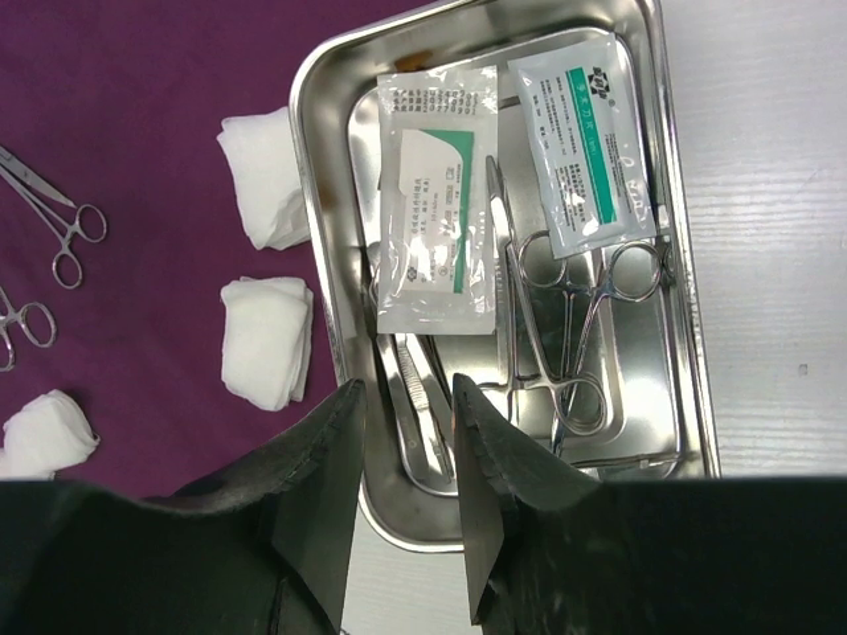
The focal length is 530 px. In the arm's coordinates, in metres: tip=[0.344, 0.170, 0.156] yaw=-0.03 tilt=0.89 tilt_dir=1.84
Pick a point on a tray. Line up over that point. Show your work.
Tray: pixel (649, 357)
Spot straight below the gripper: (498, 350)
Error right in the image ≈ 0.071 m
Error up in the image ≈ -0.002 m
Image right, in the arm's axes = (cos(yaw), sin(yaw)) = (cos(-0.03), sin(-0.03)) = (1.000, -0.030)
Image up, in the arm's axes = (-sin(yaw), cos(yaw)) = (0.030, 1.000)
Move = error right × image right + error up × image up = 0.071 × (1.000, -0.030) + (-0.002) × (0.030, 1.000) = (0.071, -0.004) m
Target = tip + move = (0.344, 0.170) + (0.071, -0.004) = (0.415, 0.166) m
Length of the move = √(0.071² + (-0.004)²) = 0.071 m
Already lined up (within 0.02 m)? 0.071 ≥ 0.02, so no
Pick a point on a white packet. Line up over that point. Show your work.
White packet: pixel (437, 113)
Spot straight below the gripper: (498, 350)
Error right in the image ≈ -0.025 m
Error up in the image ≈ 0.116 m
Image right, in the arm's axes = (cos(yaw), sin(yaw)) = (cos(-0.03), sin(-0.03)) = (1.000, -0.030)
Image up, in the arm's axes = (-sin(yaw), cos(yaw)) = (0.030, 1.000)
Move = error right × image right + error up × image up = -0.025 × (1.000, -0.030) + 0.116 × (0.030, 1.000) = (-0.022, 0.117) m
Target = tip + move = (0.344, 0.170) + (-0.022, 0.117) = (0.322, 0.287) m
Length of the move = √((-0.022)² + 0.117²) = 0.119 m
Already lined up (within 0.02 m)? 0.119 ≥ 0.02, so no
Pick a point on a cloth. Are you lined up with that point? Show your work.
Cloth: pixel (257, 144)
Spot straight below the gripper: (498, 350)
Error right in the image ≈ -0.127 m
Error up in the image ≈ 0.111 m
Image right, in the arm's axes = (cos(yaw), sin(yaw)) = (cos(-0.03), sin(-0.03)) = (1.000, -0.030)
Image up, in the arm's axes = (-sin(yaw), cos(yaw)) = (0.030, 1.000)
Move = error right × image right + error up × image up = -0.127 × (1.000, -0.030) + 0.111 × (0.030, 1.000) = (-0.124, 0.115) m
Target = tip + move = (0.344, 0.170) + (-0.124, 0.115) = (0.220, 0.285) m
Length of the move = √((-0.124)² + 0.115²) = 0.169 m
Lined up (within 0.02 m)? 0.169 ≥ 0.02, so no
